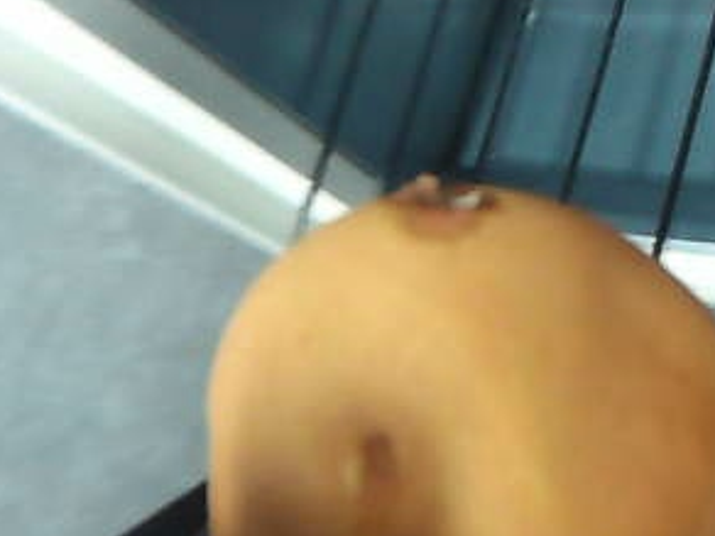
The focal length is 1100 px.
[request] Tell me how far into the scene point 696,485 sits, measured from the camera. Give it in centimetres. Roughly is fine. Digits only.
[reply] 9
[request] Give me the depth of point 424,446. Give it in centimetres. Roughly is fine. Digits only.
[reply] 9
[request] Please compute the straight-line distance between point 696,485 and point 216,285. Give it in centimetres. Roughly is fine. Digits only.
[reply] 31
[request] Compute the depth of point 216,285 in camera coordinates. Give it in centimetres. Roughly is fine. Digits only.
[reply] 39
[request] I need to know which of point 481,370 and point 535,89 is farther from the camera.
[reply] point 535,89
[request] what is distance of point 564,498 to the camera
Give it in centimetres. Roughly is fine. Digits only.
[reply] 8
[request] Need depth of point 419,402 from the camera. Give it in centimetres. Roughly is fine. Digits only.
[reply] 9
